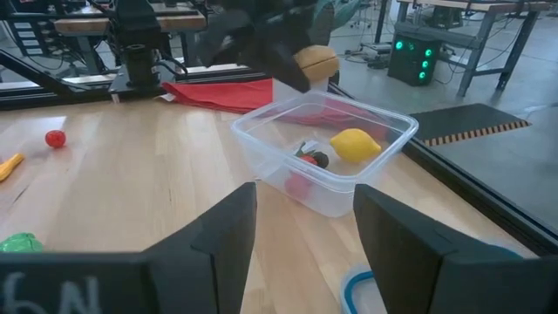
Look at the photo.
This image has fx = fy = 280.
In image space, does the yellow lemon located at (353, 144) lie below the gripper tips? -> no
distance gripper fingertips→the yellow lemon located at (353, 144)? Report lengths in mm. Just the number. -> 266
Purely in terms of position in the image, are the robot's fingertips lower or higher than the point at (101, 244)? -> higher
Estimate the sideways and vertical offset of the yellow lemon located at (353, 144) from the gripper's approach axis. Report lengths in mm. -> 85 to the right / 59 down
